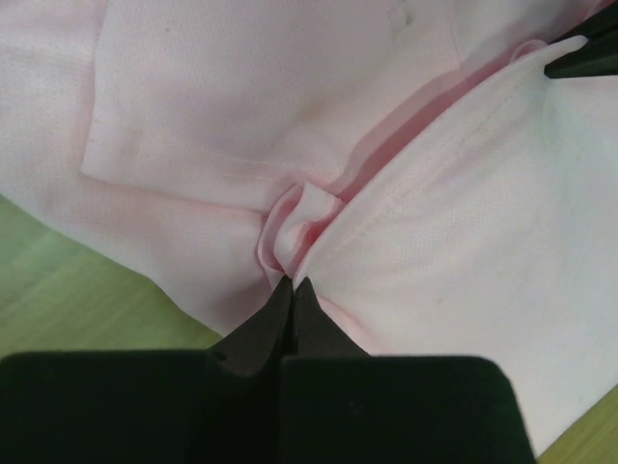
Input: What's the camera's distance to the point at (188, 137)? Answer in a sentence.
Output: The range from the camera to the point at (188, 137) is 0.121m.
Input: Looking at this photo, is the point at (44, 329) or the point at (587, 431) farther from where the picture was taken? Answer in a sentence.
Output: Looking at the point at (44, 329) and the point at (587, 431), the one further back is the point at (587, 431).
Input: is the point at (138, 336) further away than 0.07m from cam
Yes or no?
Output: yes
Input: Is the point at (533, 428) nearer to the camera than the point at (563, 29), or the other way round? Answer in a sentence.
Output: Of the two, the point at (563, 29) and the point at (533, 428), the one nearest the camera is the point at (563, 29).
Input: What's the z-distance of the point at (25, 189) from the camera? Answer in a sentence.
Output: Relative to the camera, the point at (25, 189) sits at a depth of 0.112m.
